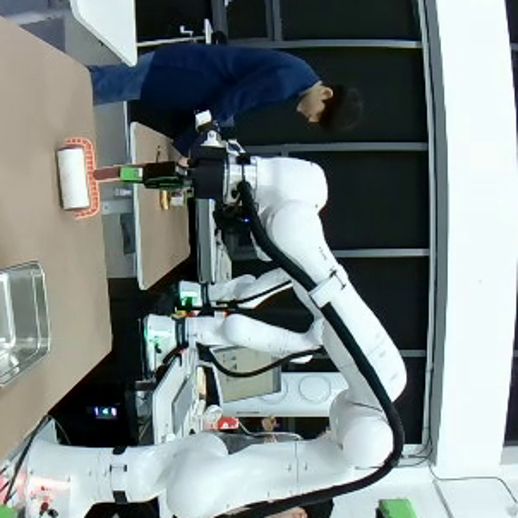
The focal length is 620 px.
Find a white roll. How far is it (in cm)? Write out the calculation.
Position in the image: (71, 158)
Edge pixels: (70, 148), (76, 208)
Size in the image = sqrt((76 - 70)^2 + (208 - 148)^2) = 60 px
Actual size: about 10.4 cm
Depth = focal length * actual size / size in the image = 620 * 10.4 / 60 = 107.5 cm
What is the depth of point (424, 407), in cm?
451.3
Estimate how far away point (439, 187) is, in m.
3.94
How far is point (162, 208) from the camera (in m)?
2.45
